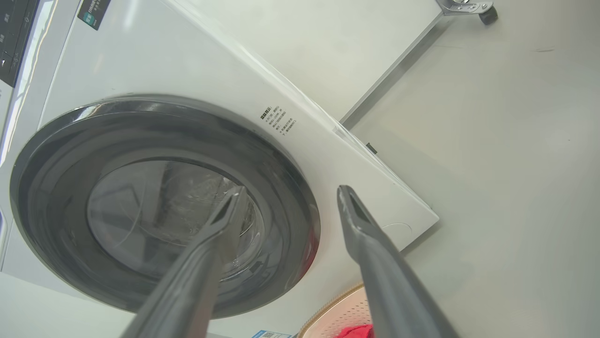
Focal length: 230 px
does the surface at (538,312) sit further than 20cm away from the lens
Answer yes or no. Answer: Yes.
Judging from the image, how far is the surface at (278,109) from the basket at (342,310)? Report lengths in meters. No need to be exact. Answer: 0.44m.
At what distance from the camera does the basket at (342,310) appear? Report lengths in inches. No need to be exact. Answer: 20in.
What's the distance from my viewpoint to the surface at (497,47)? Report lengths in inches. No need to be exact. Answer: 26in.
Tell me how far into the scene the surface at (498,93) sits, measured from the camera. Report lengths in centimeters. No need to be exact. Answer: 58cm.
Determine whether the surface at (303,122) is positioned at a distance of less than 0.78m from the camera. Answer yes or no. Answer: Yes.
